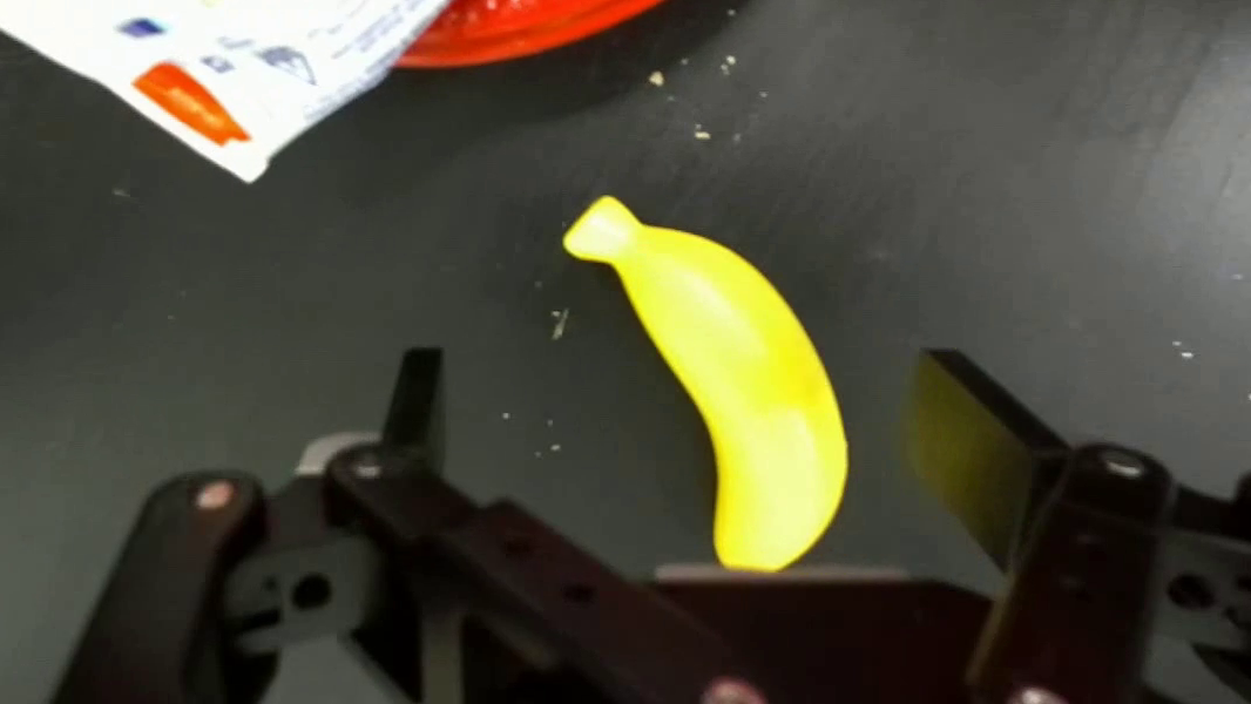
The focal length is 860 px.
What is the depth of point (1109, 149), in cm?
18.8
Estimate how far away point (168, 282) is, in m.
0.229
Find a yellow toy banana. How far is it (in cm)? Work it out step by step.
Pixel: (752, 376)
Edge pixels: (654, 225), (812, 547)
Apparent size = sqrt((812 - 654)**2 + (547 - 225)**2) = 359 px
Physical size ~ 8.5 cm
Depth = focal length * physical size / apparent size = 860 * 8.5 / 359 = 20.4 cm
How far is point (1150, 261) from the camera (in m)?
0.193
